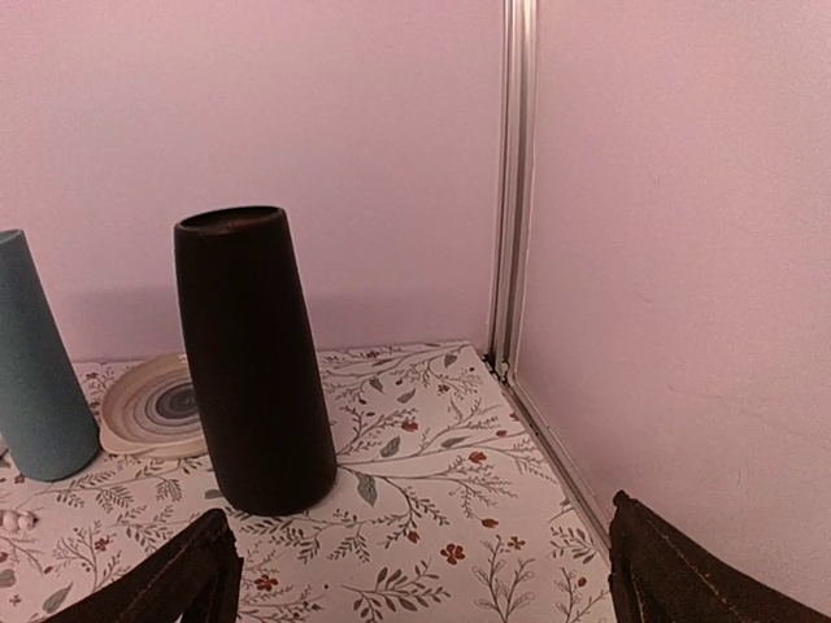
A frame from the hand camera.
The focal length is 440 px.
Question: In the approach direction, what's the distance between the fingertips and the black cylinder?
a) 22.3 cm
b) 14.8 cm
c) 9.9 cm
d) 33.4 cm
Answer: b) 14.8 cm

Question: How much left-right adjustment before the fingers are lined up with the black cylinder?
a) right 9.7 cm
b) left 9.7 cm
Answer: b) left 9.7 cm

